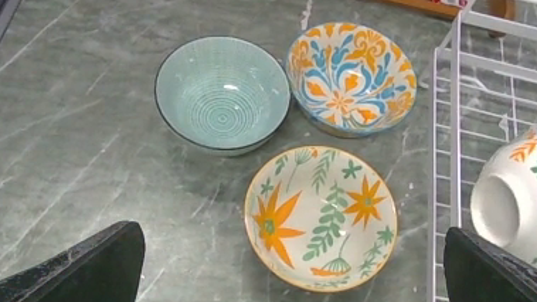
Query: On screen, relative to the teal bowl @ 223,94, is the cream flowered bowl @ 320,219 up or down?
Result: Down.
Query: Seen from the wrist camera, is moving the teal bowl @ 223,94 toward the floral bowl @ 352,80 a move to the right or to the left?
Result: Right.
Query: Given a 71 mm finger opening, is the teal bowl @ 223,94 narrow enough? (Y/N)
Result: N.
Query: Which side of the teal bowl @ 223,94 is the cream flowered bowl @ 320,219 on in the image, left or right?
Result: Right.
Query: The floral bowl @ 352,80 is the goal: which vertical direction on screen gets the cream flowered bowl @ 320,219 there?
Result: Up.
